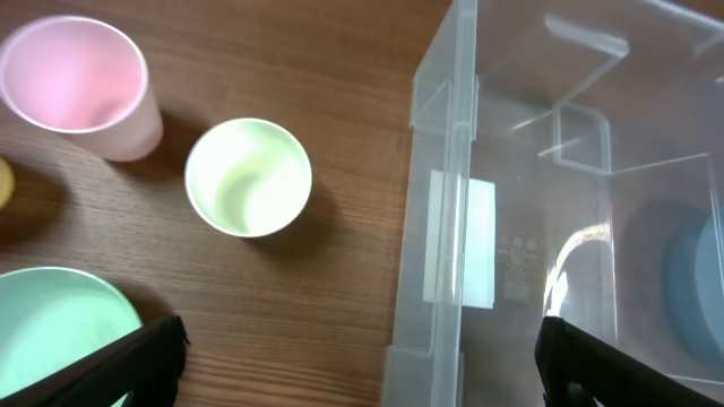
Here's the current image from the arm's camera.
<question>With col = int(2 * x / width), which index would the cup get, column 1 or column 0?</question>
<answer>Column 0.</answer>
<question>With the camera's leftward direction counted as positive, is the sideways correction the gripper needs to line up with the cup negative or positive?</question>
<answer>Positive.</answer>
